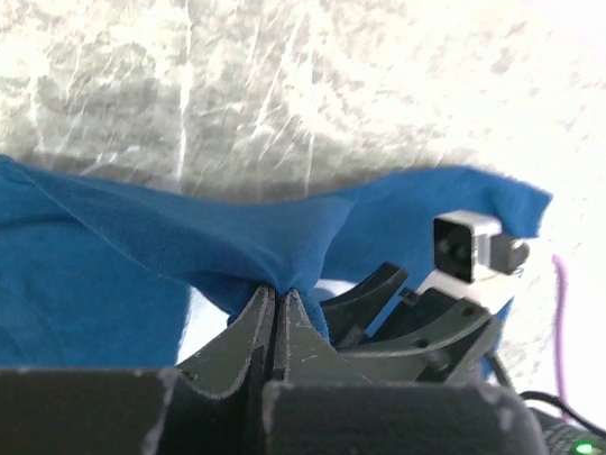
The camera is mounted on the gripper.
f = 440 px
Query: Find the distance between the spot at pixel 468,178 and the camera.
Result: 46.9cm.
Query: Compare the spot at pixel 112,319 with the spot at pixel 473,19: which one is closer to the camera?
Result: The spot at pixel 112,319.
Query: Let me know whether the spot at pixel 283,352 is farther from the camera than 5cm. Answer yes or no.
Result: Yes.
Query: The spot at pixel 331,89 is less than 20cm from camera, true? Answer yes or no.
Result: No.
